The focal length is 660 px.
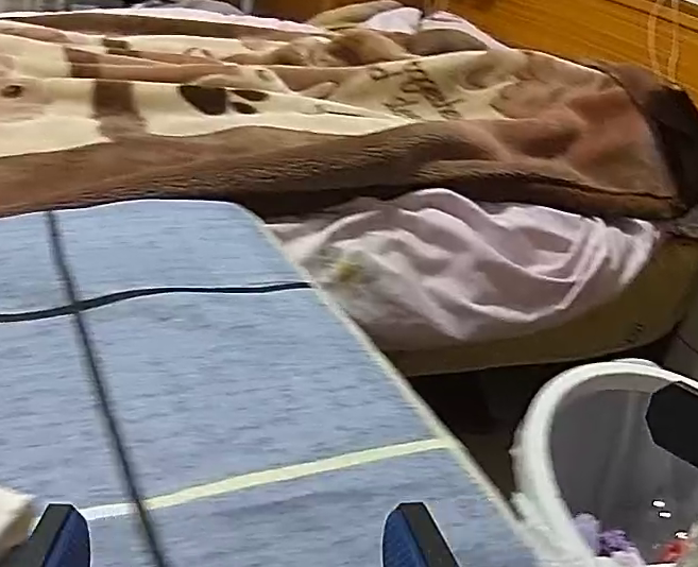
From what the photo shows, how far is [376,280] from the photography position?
67.5cm

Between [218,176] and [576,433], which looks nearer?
[576,433]

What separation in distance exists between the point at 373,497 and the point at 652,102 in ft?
2.788

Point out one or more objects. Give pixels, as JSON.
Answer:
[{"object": "white trash bin", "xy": [556, 441]}]

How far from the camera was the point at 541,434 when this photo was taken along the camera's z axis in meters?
0.338

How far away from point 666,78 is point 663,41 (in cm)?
9.4

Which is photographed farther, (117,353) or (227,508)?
(117,353)

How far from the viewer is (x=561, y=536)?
0.904 feet

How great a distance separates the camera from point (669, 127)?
905 millimetres

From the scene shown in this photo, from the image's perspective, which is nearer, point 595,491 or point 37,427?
point 37,427

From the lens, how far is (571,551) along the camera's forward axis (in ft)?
0.879

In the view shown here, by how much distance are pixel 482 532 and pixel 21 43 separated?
1200mm

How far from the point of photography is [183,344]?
0.353 meters

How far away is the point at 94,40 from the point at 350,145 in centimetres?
87.4

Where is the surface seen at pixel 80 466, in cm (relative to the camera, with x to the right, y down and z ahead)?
(-11.7, 8.0, 26.3)

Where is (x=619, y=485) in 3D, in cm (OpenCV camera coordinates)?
(20.1, 14.0, 43.1)

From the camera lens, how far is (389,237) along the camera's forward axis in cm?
70.9

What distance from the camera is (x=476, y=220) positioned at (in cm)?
75.9
